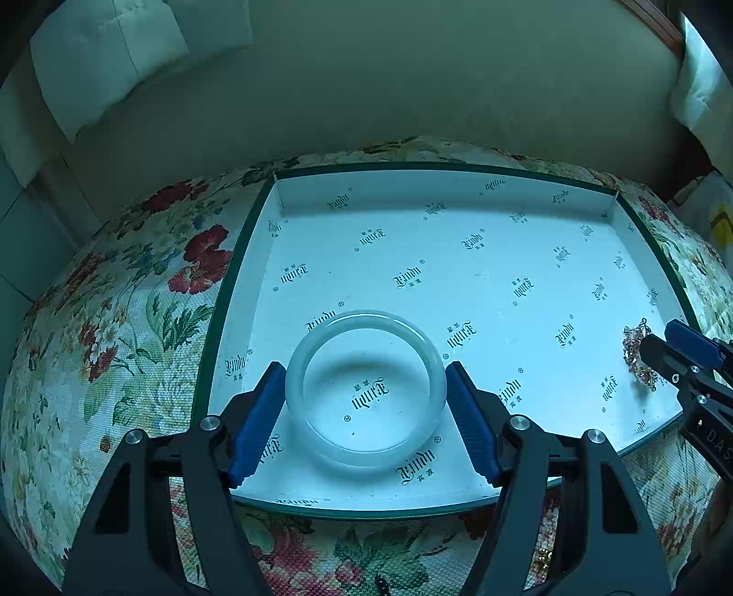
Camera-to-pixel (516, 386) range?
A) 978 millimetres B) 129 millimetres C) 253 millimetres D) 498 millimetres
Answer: B
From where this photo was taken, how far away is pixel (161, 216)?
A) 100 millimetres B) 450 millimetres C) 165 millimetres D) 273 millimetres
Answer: D
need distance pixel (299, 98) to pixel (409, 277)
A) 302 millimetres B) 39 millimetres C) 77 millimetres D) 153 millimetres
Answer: A
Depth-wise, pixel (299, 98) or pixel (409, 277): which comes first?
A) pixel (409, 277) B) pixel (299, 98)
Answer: A
